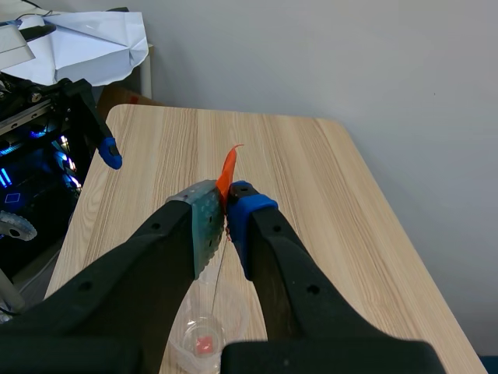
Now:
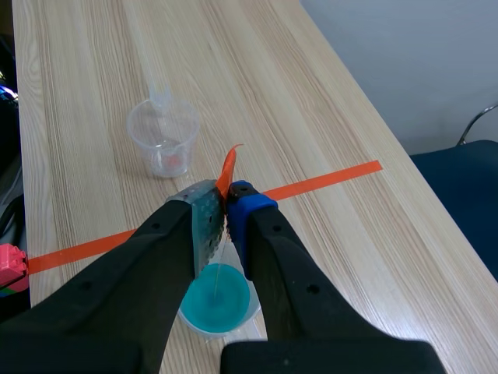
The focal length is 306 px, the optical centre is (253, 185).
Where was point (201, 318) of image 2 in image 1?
out of view
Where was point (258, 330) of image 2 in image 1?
out of view
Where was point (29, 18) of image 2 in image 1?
hidden
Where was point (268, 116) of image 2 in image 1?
hidden
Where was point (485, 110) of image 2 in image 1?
out of view
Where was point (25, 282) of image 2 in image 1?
out of view
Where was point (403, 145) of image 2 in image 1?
[465, 323]
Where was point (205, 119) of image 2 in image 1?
[251, 293]
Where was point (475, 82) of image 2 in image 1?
out of view
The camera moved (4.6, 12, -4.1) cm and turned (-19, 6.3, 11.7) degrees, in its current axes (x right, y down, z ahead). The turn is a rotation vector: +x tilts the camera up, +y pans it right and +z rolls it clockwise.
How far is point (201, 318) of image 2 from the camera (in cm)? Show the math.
In image 1: out of view, so can't triangulate
Estimated depth ≈ 36.2 cm
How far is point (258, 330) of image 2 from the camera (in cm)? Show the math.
In image 1: out of view, so can't triangulate
Estimated depth ≈ 36.7 cm
